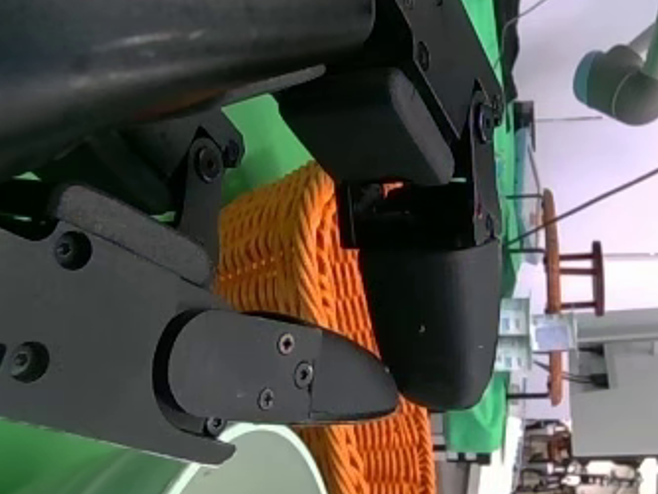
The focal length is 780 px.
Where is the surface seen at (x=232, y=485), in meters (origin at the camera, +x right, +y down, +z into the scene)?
(-0.035, 0.086, 0.283)

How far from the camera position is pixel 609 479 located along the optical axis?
5766 mm

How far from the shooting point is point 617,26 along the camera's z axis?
189.0 cm

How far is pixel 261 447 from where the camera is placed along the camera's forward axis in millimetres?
266

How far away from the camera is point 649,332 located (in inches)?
61.54

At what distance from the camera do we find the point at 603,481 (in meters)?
5.77

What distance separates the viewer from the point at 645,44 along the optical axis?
1.52m

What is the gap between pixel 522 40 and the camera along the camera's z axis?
6.446 feet

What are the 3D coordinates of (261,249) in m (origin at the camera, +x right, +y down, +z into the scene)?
(-0.030, 0.001, 0.362)

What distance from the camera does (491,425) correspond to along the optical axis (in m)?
1.06

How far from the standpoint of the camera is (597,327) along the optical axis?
5.323ft
